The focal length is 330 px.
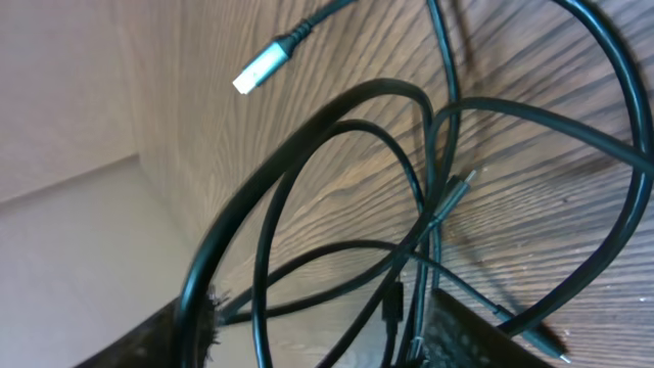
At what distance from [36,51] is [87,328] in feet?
1.801

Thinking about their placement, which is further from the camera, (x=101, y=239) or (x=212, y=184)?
(x=101, y=239)

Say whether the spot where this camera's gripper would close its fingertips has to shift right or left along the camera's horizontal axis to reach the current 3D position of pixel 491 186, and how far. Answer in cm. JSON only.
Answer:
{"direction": "right", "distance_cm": 7.9}

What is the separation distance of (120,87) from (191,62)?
33.5cm

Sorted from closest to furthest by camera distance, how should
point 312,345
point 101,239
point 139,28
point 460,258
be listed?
point 460,258
point 139,28
point 312,345
point 101,239

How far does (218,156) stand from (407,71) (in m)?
0.300

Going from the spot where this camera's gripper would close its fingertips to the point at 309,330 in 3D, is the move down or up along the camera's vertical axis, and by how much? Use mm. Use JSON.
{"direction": "down", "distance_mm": 174}

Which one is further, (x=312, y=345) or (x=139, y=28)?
(x=312, y=345)

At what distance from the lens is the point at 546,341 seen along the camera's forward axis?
17.2 centimetres

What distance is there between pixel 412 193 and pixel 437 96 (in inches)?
2.45

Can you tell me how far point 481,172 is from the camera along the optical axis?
0.156 meters

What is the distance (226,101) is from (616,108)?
0.948 feet

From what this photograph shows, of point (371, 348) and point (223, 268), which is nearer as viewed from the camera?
point (371, 348)

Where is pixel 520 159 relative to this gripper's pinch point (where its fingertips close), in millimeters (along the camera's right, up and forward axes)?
(84, 44, 46)

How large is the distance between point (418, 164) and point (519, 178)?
0.169 ft

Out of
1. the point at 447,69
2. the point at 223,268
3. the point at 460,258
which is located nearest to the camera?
the point at 447,69

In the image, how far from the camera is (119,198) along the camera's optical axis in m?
0.806

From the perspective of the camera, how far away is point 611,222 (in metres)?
0.126

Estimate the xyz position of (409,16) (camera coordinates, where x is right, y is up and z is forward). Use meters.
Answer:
(0.038, 0.073, 0.146)

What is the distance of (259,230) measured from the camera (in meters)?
0.421

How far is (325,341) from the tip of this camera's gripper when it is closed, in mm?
385

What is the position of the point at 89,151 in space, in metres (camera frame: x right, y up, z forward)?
(-0.493, 0.064, 0.691)

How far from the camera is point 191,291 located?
0.224 ft

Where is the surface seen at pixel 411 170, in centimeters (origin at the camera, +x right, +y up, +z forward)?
(4.8, 0.7, 18.4)

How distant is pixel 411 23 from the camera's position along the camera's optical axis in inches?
5.80

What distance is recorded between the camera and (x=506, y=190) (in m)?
0.152

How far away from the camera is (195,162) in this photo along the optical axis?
0.486 m
